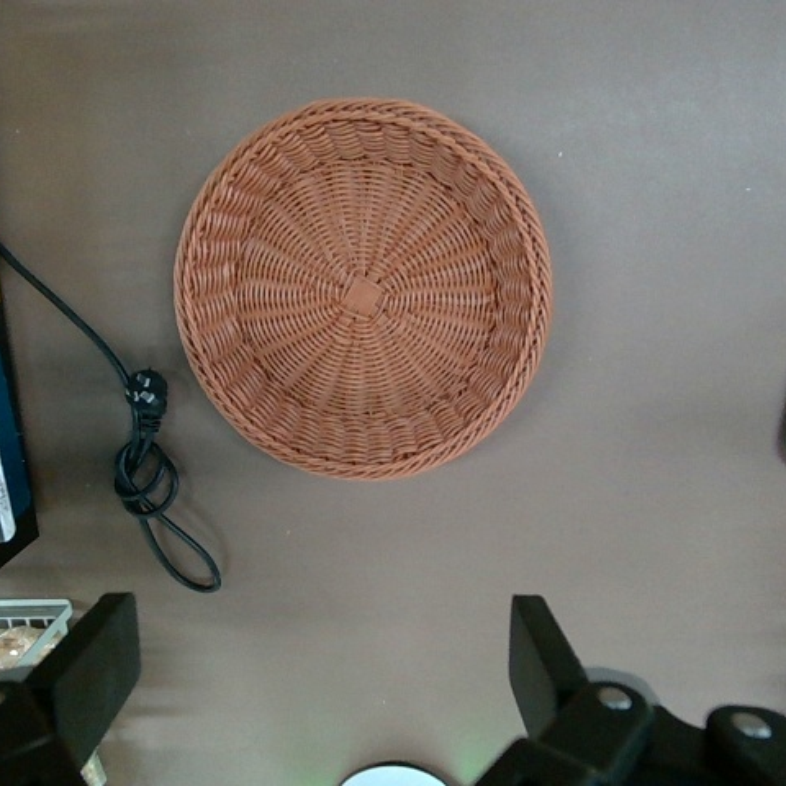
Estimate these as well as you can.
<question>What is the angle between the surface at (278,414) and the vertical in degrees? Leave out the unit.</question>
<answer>38</answer>
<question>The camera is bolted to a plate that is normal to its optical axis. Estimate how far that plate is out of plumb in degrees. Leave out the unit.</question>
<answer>75</answer>
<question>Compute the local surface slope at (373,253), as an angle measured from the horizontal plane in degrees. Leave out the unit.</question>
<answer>5</answer>
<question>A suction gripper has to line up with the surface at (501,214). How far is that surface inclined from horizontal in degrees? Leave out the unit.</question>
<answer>64</answer>
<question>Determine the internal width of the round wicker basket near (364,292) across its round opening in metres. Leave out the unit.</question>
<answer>0.273</answer>
